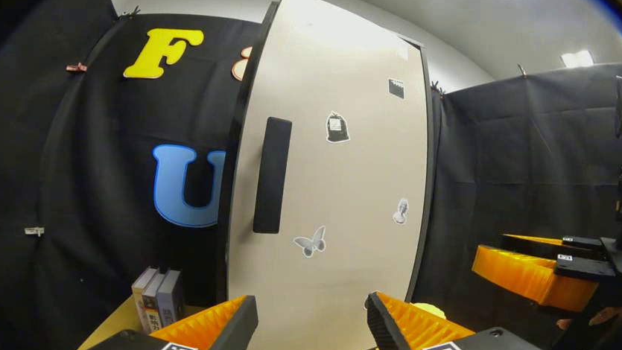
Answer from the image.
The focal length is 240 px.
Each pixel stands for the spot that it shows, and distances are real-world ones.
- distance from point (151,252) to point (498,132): 166.5cm.
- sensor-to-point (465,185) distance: 110.0cm.
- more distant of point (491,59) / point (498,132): Point (491,59).
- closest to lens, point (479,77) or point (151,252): Point (151,252).
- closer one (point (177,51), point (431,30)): Point (177,51).
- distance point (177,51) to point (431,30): 191.9cm.
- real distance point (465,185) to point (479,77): 144.2cm.
